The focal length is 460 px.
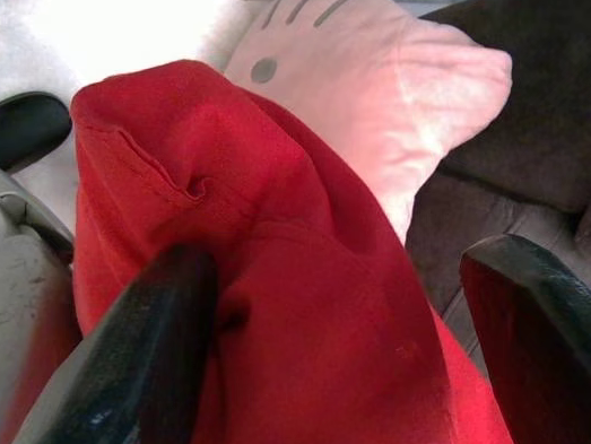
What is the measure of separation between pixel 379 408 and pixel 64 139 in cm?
58.0

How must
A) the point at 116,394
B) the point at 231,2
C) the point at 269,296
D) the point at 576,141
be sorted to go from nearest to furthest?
the point at 116,394, the point at 269,296, the point at 576,141, the point at 231,2

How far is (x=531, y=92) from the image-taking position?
44.4 centimetres

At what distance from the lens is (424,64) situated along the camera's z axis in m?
0.424

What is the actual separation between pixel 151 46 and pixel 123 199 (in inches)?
21.65

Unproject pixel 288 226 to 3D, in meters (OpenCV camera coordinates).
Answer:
(-0.001, 0.001, 0.099)

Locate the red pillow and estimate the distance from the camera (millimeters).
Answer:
[315,334], 84 millimeters

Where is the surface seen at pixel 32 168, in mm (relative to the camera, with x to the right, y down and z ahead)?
(-323, -65, 564)

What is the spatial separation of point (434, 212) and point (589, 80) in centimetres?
18.7

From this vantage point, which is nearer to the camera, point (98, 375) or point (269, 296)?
point (98, 375)

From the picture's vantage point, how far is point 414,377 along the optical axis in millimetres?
83

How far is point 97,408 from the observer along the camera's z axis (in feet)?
0.180

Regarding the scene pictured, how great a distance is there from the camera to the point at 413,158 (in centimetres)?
43.8

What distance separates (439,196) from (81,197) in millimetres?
445

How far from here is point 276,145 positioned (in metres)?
0.106

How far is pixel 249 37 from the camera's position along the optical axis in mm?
586

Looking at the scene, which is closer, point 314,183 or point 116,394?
point 116,394

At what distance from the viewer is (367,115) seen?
0.435 m
